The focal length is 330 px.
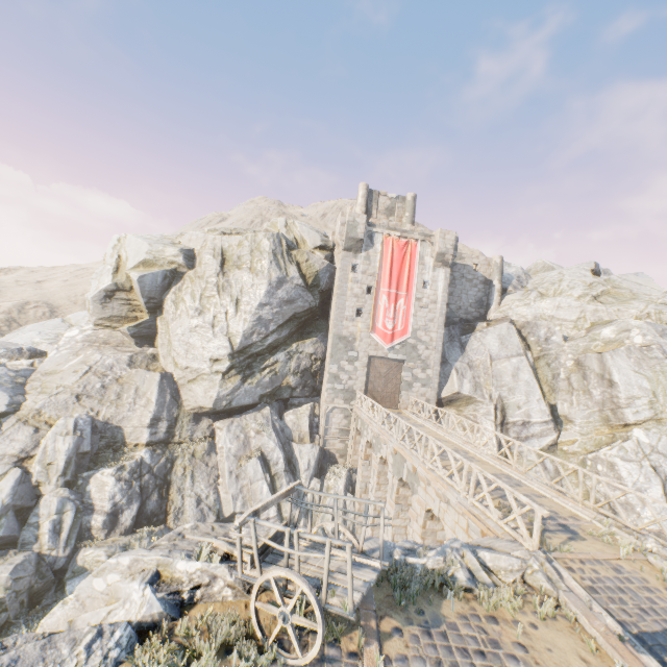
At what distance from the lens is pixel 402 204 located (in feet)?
106

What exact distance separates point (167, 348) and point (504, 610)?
25.3 metres

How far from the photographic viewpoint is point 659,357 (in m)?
22.2

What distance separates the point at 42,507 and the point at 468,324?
105 ft

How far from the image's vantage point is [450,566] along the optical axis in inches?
271

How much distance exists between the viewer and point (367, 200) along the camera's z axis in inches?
1234

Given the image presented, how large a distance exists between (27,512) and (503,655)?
22.6 metres

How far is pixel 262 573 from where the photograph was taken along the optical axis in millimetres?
5109

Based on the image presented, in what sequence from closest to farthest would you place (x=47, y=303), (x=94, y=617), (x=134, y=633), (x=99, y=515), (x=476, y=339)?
1. (x=134, y=633)
2. (x=94, y=617)
3. (x=99, y=515)
4. (x=476, y=339)
5. (x=47, y=303)

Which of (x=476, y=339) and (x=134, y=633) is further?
(x=476, y=339)

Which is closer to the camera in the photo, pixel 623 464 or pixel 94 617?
pixel 94 617

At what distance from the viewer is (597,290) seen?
2844 cm

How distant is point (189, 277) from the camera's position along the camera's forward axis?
26859 millimetres

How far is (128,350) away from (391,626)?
87.1ft

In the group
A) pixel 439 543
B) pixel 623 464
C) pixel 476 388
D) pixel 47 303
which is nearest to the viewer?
pixel 439 543

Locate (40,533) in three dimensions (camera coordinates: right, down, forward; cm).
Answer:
(-1458, 992, 1658)

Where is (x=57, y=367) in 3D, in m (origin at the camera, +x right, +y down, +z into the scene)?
(-19.55, 2.40, 23.66)

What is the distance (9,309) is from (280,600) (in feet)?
166

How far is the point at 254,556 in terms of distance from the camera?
16.8 ft

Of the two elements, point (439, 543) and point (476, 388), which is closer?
point (439, 543)

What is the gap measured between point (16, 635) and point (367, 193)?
3275 centimetres

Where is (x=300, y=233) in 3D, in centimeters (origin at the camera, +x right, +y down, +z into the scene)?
(-289, -875, 2933)

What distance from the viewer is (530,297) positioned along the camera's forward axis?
29.5m
